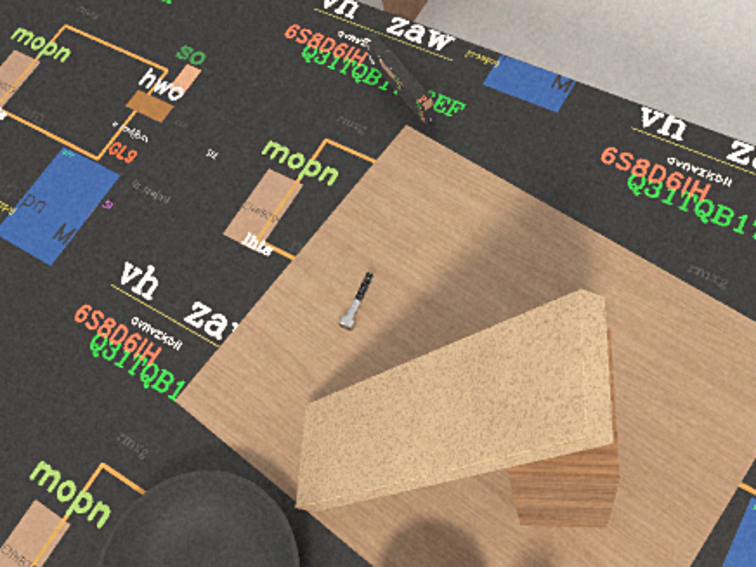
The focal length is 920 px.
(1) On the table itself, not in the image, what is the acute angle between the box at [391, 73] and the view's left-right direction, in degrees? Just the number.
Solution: 57
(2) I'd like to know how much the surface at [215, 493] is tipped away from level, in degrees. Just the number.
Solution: 47
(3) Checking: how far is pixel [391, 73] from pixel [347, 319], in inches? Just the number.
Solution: 7.4
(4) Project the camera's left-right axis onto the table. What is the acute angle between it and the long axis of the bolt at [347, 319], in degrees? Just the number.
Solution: 66
